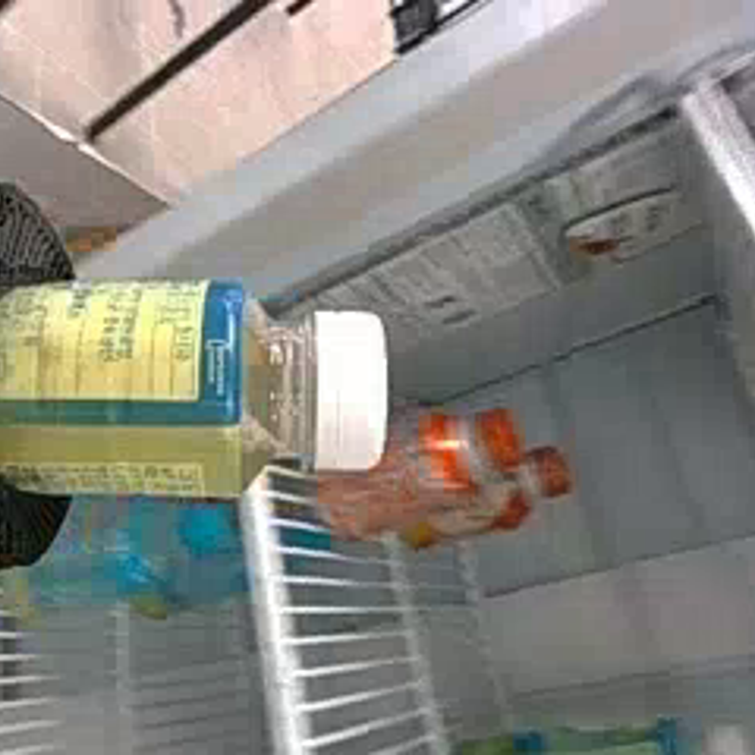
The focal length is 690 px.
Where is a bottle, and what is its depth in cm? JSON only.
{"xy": [114, 388], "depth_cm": 15.3}
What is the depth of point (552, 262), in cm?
48.0
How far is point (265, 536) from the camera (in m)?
0.383
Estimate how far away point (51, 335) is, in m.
0.155
